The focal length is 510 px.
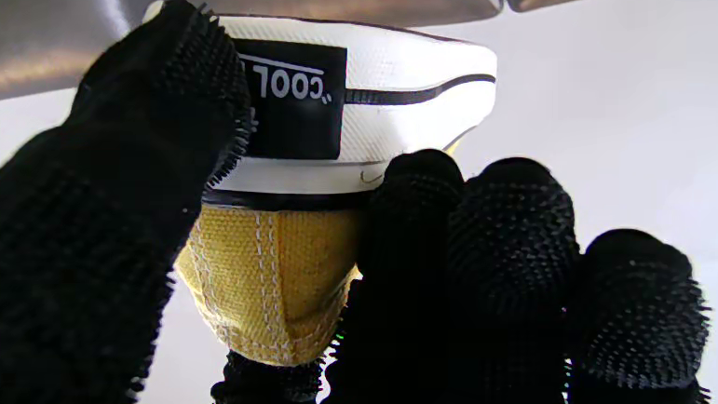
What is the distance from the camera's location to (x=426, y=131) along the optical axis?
128mm

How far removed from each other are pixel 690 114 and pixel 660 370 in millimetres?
342

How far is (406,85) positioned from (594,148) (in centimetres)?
32.7

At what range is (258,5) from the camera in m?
0.515

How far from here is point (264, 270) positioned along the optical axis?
111 millimetres

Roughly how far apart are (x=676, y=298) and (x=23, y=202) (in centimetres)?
10.0

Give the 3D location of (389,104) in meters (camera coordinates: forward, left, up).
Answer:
(0.117, -0.007, 0.022)

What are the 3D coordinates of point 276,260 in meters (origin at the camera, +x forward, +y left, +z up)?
(0.112, 0.018, -0.013)

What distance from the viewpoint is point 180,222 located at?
2.84 inches

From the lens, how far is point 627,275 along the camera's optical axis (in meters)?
0.090

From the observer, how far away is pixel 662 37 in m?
0.366

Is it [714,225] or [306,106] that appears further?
[714,225]

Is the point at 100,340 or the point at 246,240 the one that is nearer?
the point at 100,340

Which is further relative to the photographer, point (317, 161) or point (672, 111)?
point (672, 111)

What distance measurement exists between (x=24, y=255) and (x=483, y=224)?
0.233 feet

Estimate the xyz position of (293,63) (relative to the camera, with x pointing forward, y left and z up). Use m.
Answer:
(0.106, 0.014, 0.029)

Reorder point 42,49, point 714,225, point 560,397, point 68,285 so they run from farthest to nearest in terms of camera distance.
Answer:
1. point 42,49
2. point 714,225
3. point 560,397
4. point 68,285

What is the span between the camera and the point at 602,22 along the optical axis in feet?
1.255

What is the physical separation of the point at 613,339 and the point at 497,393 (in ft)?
0.076

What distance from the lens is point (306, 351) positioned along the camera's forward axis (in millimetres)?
115

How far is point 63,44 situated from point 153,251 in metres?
0.675

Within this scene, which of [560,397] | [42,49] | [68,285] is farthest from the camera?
[42,49]

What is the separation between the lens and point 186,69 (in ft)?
0.264
